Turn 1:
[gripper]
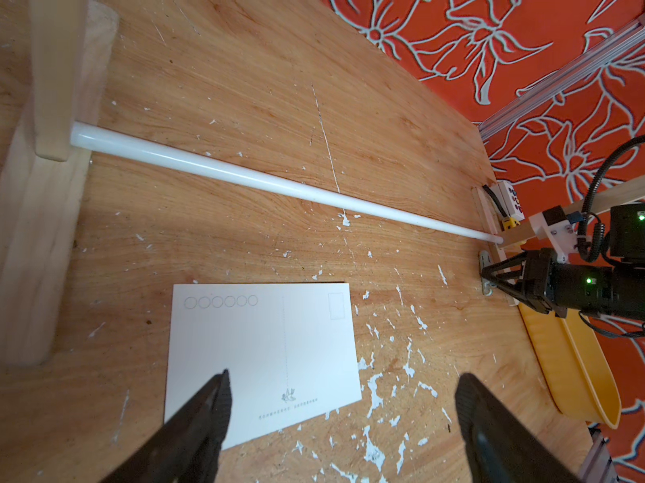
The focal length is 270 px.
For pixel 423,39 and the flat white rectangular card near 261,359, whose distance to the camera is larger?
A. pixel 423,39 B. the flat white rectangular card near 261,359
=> A
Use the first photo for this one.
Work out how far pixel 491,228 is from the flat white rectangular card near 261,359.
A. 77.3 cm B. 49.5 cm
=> B
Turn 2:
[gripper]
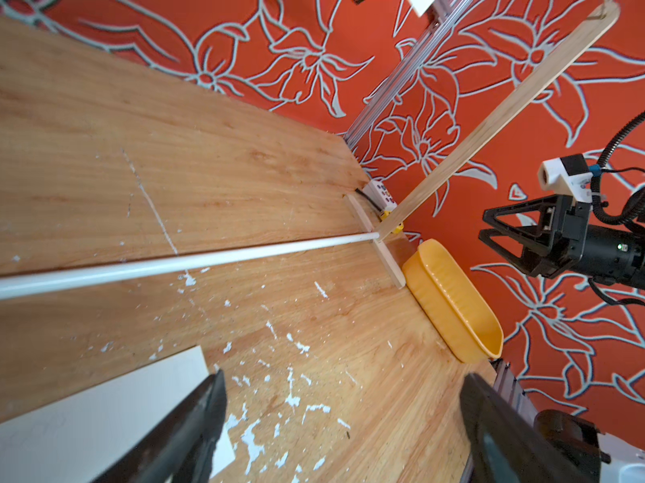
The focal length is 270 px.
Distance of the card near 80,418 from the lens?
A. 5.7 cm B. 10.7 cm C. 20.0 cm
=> C
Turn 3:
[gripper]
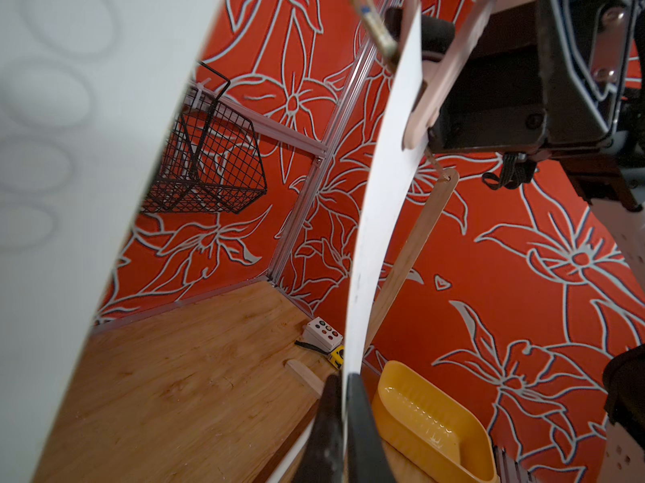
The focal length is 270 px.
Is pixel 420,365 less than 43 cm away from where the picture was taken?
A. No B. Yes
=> A
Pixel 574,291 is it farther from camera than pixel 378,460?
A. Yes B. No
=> A
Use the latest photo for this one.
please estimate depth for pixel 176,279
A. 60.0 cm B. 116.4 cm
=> A
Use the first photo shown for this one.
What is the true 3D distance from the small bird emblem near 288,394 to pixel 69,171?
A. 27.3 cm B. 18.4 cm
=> B
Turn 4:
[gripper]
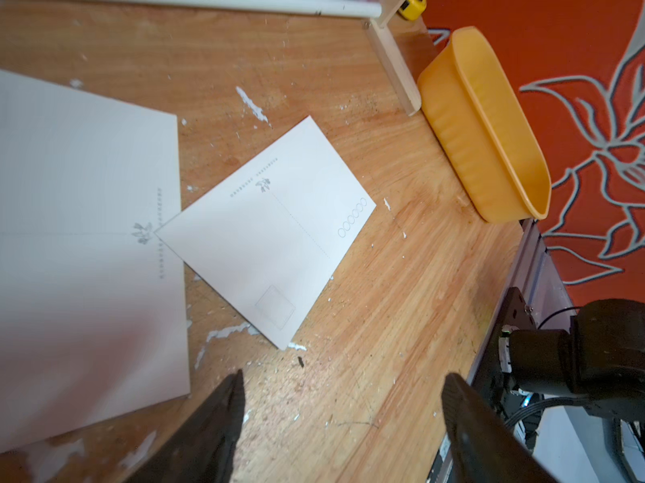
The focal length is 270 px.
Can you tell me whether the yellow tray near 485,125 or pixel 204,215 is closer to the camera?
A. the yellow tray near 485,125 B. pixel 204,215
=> B
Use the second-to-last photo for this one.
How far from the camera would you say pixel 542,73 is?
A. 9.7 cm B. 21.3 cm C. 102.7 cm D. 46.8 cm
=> A
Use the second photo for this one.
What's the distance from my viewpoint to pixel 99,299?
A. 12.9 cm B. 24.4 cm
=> B
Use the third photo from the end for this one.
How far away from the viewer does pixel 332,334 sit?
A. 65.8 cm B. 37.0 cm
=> B
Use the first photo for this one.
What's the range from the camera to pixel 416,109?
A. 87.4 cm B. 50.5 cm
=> B
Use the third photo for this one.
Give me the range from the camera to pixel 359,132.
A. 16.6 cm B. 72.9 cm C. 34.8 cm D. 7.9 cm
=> B
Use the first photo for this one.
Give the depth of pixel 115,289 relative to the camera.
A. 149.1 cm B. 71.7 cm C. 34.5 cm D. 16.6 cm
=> D
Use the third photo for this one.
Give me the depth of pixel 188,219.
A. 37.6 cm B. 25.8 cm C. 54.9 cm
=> C
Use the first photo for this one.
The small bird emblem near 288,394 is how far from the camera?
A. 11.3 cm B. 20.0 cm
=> B
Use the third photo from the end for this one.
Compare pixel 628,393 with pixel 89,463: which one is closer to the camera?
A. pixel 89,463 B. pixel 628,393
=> A
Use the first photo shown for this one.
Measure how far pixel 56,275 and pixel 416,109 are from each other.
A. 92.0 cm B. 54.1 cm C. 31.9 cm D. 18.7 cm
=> B
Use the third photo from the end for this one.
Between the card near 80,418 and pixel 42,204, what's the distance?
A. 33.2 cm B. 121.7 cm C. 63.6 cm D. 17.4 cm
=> D
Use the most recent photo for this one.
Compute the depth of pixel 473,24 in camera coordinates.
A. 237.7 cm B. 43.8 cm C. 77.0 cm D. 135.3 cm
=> B
